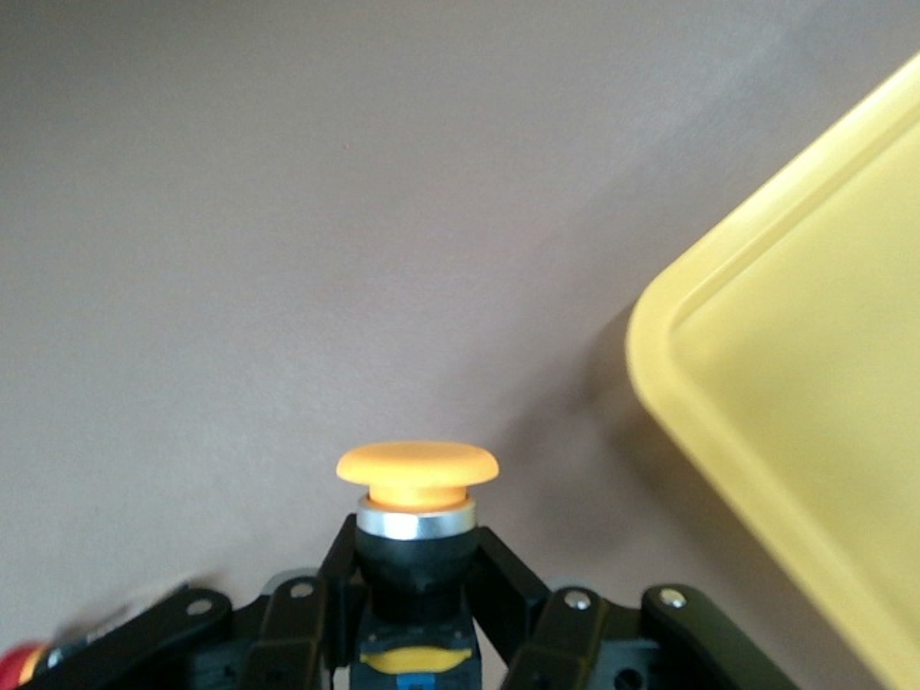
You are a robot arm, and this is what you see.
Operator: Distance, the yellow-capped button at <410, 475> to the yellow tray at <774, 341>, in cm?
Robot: 18.2 centimeters
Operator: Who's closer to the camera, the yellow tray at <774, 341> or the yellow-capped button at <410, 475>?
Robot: The yellow-capped button
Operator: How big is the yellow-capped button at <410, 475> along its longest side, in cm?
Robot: 3.5 centimeters
